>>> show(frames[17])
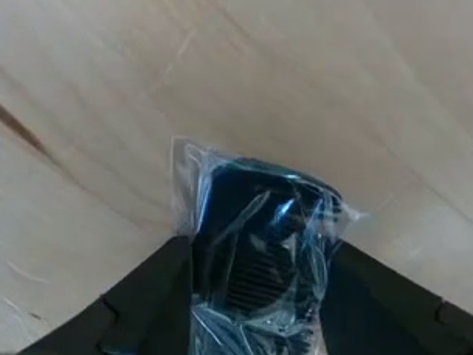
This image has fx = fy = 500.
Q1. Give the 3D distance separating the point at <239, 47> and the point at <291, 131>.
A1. Around 0.017 meters, point to point.

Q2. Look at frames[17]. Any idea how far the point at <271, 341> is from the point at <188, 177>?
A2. It's about 0.039 meters.

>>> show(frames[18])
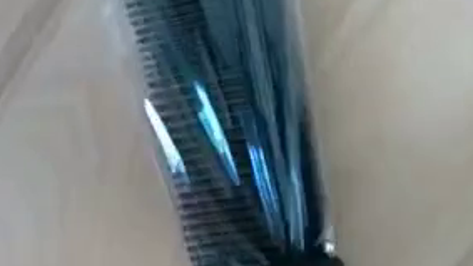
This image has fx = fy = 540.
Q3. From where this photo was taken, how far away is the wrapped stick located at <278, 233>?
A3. The wrapped stick located at <278, 233> sits about 0.108 meters away.

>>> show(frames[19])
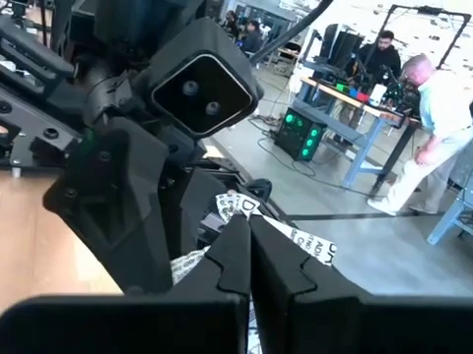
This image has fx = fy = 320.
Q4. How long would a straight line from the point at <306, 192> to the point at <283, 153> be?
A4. About 0.912 meters.

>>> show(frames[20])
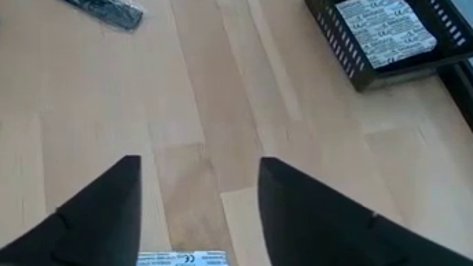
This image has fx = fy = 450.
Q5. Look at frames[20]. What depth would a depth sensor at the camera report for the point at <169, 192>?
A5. Looks like 0.368 meters.

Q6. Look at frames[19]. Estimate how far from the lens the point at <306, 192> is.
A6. That's 3.025 meters.

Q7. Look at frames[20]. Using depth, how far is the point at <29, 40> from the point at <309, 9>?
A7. The distance is about 0.288 meters.

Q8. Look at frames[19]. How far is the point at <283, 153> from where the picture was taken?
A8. 3.831 meters or so.

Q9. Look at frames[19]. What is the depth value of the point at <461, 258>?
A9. The depth is 2.775 meters.

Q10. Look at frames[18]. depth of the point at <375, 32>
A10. Looks like 0.102 meters.

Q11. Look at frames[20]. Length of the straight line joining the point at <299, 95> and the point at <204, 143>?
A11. I get 0.104 meters.

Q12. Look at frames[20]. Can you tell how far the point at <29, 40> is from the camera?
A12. It's 0.408 meters away.

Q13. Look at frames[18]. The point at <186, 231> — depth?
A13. 0.112 meters.

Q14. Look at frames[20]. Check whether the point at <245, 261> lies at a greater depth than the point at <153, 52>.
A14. Nope

